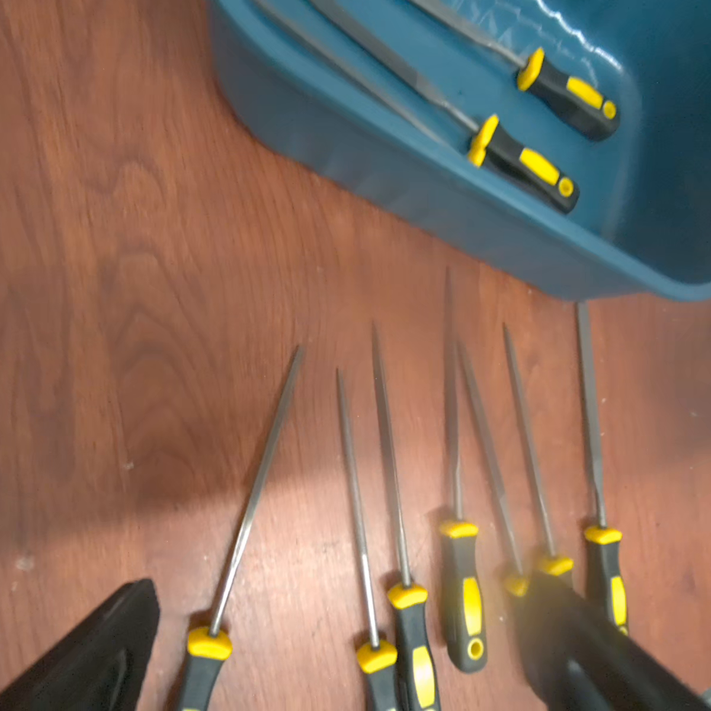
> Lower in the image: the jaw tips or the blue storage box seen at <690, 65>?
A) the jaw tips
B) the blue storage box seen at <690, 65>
A
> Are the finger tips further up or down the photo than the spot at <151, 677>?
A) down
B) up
B
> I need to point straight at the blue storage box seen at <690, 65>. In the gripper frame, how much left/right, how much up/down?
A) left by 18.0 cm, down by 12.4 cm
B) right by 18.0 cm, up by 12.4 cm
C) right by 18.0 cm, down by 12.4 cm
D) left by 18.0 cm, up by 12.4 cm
B
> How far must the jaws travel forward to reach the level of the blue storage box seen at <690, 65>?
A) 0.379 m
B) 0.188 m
B
